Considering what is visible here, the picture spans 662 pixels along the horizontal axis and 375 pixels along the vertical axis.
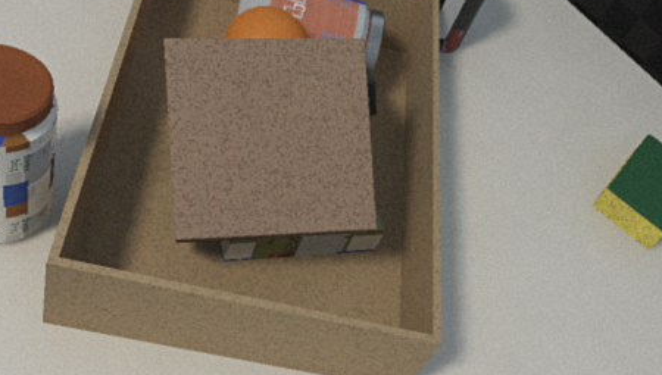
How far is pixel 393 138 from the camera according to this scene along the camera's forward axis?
31.31 inches

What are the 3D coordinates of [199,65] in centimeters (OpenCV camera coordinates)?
(-8.9, -8.2, 59.8)

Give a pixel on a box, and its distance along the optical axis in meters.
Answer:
(268,137), 0.600 meters

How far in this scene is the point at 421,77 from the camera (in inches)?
31.22

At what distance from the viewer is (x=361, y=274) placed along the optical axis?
0.690 metres

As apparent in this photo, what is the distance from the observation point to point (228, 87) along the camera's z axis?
1.966 ft

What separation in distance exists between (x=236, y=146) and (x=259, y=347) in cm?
14.1

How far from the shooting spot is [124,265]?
0.634 meters

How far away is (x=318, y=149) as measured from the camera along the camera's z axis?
605mm

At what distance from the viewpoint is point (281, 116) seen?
60.3 cm

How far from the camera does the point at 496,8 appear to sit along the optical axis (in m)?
0.978

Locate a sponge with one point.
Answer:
[649, 191]

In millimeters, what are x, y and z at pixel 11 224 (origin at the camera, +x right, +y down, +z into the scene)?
(-216, 26, 602)
